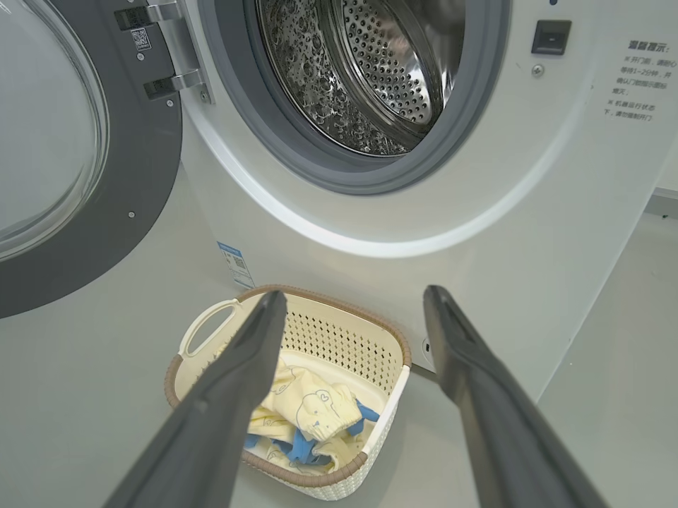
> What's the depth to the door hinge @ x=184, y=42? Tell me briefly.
Close to 409 mm.
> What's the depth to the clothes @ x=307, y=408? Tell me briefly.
Close to 385 mm.
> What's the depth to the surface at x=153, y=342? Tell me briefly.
Close to 662 mm.
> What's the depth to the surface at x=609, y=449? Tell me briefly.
Close to 434 mm.
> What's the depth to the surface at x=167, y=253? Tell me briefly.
Close to 879 mm.
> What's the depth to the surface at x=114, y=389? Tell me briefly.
Close to 592 mm.
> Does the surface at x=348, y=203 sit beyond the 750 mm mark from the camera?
No
